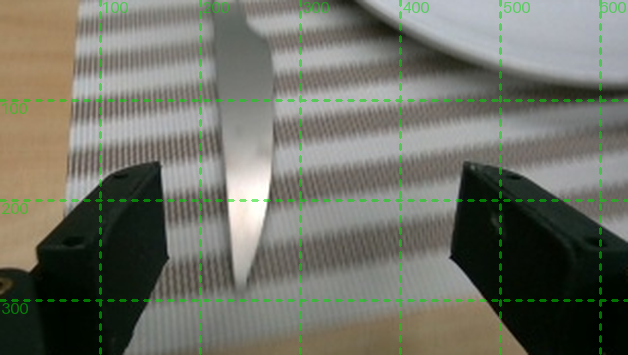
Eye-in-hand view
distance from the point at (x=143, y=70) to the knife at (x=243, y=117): 4.5 cm.
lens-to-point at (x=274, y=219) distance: 13.6 cm.
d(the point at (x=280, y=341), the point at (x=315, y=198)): 4.4 cm.
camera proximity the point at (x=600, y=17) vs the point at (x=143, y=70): The point at (x=143, y=70).
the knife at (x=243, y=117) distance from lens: 15.4 cm.
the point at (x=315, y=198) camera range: 14.1 cm.
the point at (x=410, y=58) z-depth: 17.9 cm.
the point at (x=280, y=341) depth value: 11.9 cm.
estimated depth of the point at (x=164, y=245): 10.3 cm.
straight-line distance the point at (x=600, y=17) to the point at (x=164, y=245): 20.1 cm.
